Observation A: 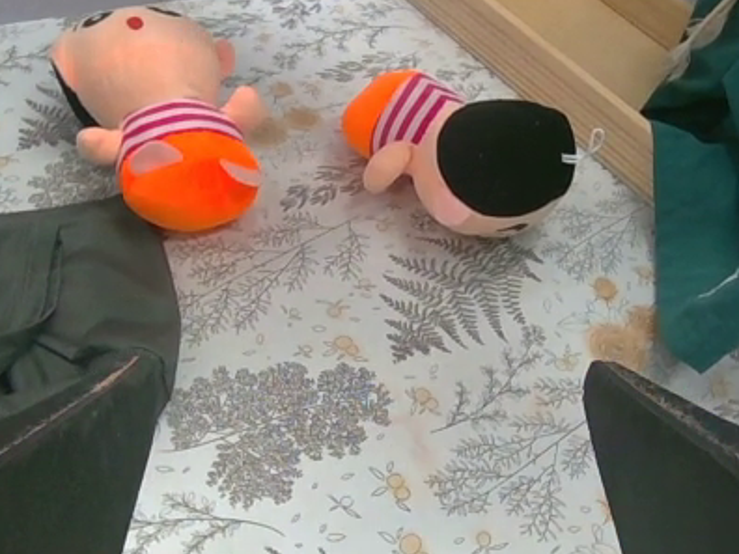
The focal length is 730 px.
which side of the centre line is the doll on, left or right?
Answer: left
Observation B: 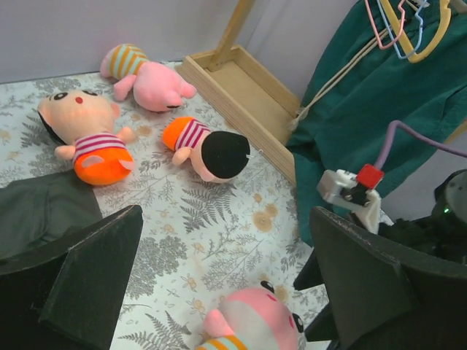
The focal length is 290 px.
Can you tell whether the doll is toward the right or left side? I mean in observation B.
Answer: left
